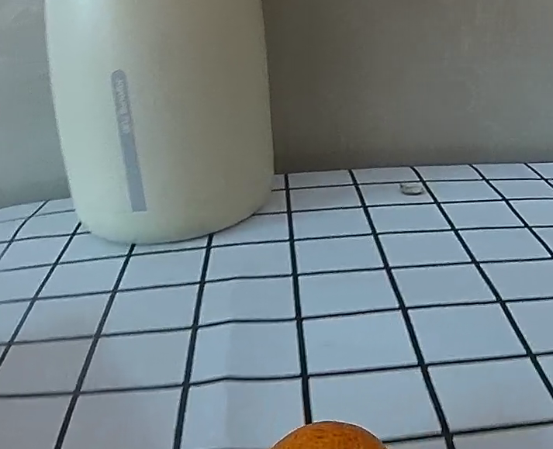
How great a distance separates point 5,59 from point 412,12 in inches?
11.85

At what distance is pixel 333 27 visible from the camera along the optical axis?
40.0cm

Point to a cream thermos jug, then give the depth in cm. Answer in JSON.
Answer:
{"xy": [158, 39], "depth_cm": 28.6}

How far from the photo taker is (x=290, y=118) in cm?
42.5

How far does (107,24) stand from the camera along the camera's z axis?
28.1cm

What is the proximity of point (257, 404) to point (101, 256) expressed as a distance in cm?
16.3

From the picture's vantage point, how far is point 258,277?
0.288m

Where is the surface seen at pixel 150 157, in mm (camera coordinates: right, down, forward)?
(-67, -37, 305)

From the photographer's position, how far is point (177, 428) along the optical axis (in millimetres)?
194

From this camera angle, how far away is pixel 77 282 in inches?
11.86

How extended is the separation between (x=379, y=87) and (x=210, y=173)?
0.537 feet

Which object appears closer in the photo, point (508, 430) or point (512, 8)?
point (508, 430)

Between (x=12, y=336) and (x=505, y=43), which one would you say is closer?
(x=12, y=336)

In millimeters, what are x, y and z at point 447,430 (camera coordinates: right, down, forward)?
(58, 69, 182)

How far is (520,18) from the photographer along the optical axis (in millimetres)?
394

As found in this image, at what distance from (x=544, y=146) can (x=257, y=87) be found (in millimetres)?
246

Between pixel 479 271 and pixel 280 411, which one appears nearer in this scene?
pixel 280 411

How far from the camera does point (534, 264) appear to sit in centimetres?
28.0
